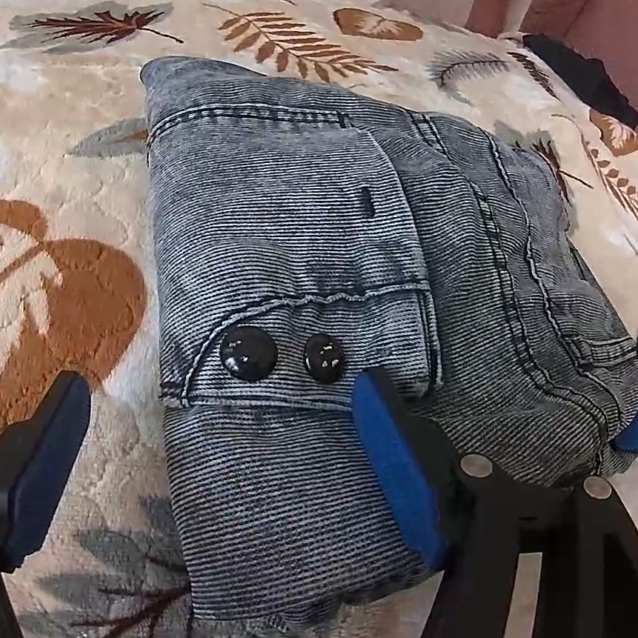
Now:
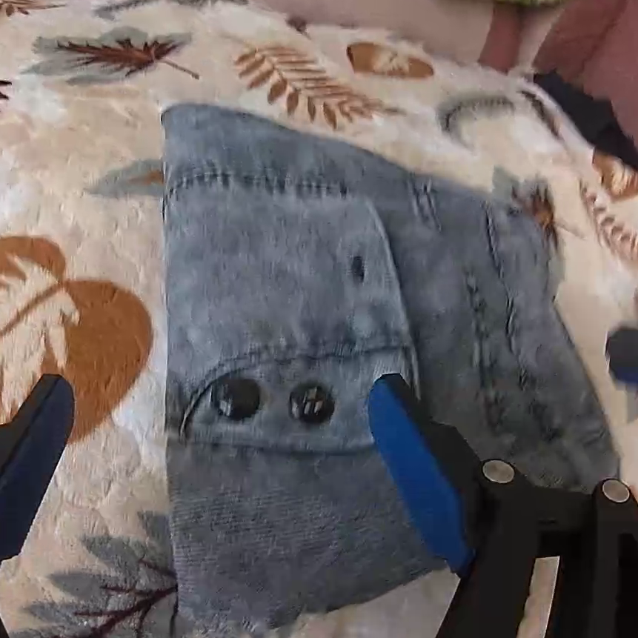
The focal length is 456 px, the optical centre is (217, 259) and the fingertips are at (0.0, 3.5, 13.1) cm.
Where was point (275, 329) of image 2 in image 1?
[281, 273]
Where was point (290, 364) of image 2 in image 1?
[301, 312]
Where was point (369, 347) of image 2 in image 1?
[382, 291]
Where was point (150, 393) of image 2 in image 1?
[145, 357]
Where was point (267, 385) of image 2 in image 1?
[278, 336]
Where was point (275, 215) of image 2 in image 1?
[270, 151]
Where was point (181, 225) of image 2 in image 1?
[167, 166]
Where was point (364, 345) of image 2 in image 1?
[377, 288]
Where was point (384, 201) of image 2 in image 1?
[384, 129]
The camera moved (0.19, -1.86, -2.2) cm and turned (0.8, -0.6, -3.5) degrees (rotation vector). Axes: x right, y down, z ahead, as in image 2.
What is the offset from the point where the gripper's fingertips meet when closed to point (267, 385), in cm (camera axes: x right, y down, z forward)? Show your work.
Same point in image 1: (278, 336)
Lens distortion: too large to triangulate
Depth by eye ≈ 13.7 cm
Right of the camera = (x - centre x) × depth / focal length = (267 - 217) × 13.7 / 456 = 1.5 cm
Down from the camera = (y - centre y) × depth / focal length = (385 - 259) × 13.7 / 456 = 3.8 cm
Offset = (right, down, depth) - fingertips = (1.5, 3.8, 13.7) - (0.0, 3.5, 13.1) = (1.5, 0.3, 0.6) cm
Between the fingers? yes
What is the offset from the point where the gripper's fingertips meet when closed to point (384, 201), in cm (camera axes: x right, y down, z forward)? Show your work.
Same point in image 1: (384, 129)
Lens distortion: too large to triangulate
Depth by eye ≈ 20.6 cm
Right of the camera ≈ 7.9 cm
Down from the camera ≈ -2.8 cm
Offset = (right, down, depth) - fingertips = (7.9, -2.8, 20.6) - (0.0, 3.5, 13.1) = (7.9, -6.3, 7.5) cm
Between the fingers? no
